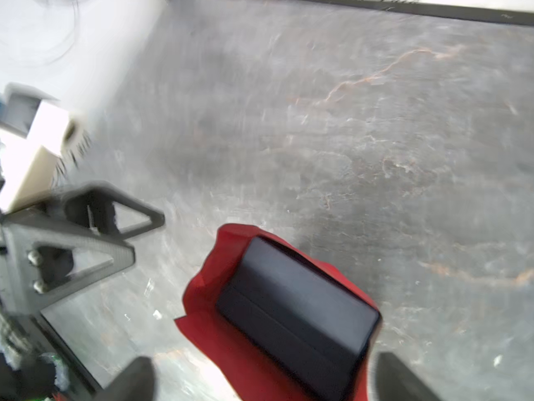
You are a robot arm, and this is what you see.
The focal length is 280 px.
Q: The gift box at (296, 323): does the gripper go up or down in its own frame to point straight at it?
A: It's down in the gripper's frame.
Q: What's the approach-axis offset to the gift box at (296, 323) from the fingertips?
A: 11 cm from the fingertips.
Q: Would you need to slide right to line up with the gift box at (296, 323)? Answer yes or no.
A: yes
